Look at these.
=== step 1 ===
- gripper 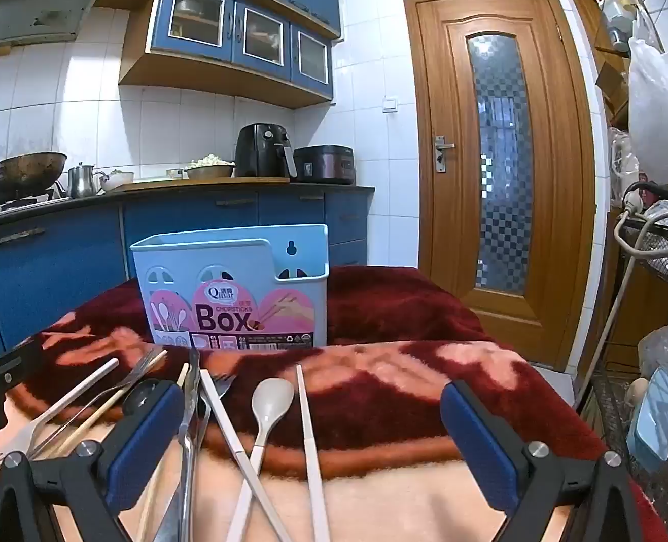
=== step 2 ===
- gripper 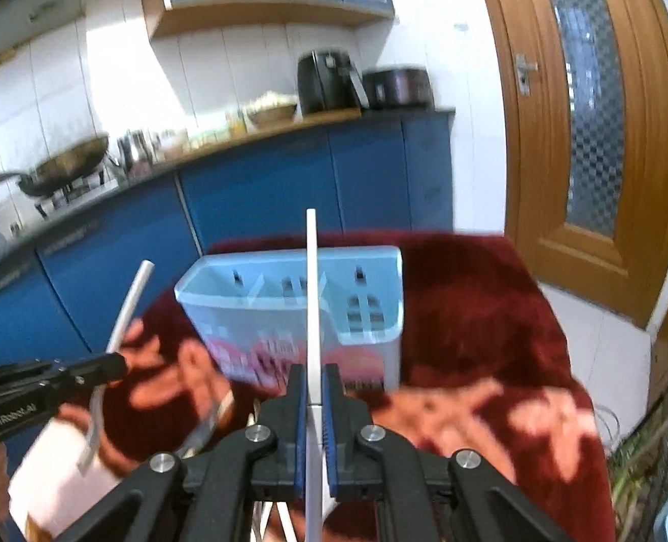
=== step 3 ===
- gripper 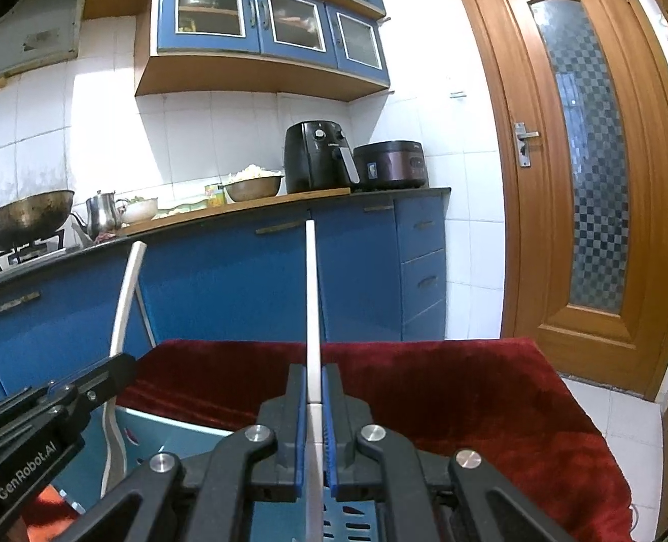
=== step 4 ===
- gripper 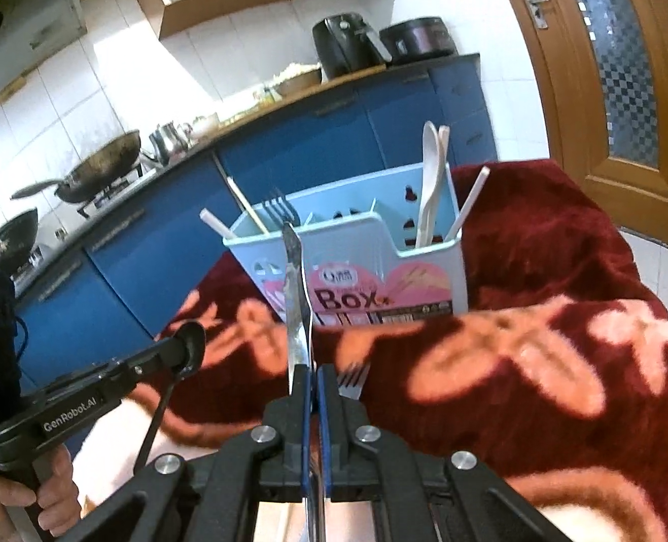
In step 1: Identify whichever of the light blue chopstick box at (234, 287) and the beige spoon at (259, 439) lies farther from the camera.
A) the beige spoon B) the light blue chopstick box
B
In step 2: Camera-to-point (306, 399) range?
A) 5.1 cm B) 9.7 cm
B
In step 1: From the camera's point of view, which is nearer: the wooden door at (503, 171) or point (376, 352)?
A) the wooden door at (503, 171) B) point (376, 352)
B
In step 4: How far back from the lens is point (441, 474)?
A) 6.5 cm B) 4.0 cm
A
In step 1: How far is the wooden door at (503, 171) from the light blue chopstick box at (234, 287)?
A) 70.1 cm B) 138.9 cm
B
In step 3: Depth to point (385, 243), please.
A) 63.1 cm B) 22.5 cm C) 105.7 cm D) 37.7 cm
C
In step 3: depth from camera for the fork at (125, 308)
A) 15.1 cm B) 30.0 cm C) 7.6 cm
A
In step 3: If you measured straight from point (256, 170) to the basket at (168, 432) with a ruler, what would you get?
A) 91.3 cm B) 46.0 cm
A
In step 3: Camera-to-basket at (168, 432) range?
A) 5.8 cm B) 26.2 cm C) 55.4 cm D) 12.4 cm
D
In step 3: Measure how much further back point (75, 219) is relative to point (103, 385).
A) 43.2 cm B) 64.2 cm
B
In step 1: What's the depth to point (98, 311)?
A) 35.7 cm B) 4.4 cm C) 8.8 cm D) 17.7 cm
A
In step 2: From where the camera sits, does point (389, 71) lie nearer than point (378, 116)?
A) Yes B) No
B
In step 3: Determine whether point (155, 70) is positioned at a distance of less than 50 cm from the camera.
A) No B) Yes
A
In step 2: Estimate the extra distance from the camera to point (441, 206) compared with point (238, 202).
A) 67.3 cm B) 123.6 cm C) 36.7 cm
A
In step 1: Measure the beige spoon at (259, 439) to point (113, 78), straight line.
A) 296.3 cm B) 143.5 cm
B
